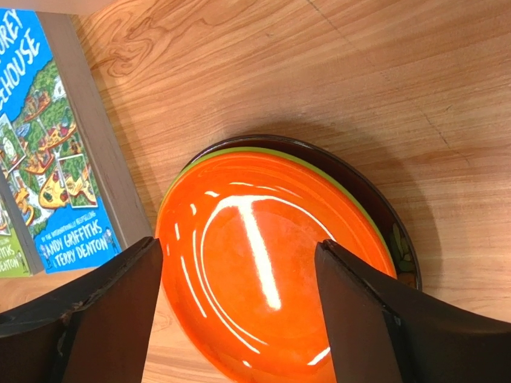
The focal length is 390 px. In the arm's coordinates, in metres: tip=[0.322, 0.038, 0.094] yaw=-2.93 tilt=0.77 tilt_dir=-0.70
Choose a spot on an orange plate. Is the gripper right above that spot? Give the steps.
Orange plate: at (254, 204)
Where the gripper would land: (289, 209)
Gap right in the image ~ -0.020 m
Gap up in the image ~ -0.001 m
Image right, in the arm's axes = (cos(yaw), sin(yaw)) = (cos(-2.93), sin(-2.93)) = (-0.978, -0.210)
Image up, in the arm's axes = (-sin(yaw), cos(yaw)) = (0.210, -0.978)
Move = gap right * image right + gap up * image up = -0.020 * (-0.978, -0.210) + (-0.001) * (0.210, -0.978) = (0.019, 0.005) m
Target = tip + move = (0.322, 0.038) + (0.019, 0.005) = (0.341, 0.043) m
Length of the move = sqrt(0.019**2 + 0.005**2) = 0.01965 m
Lined up (within 0.02 m)? 0.01965 < 0.02, so yes
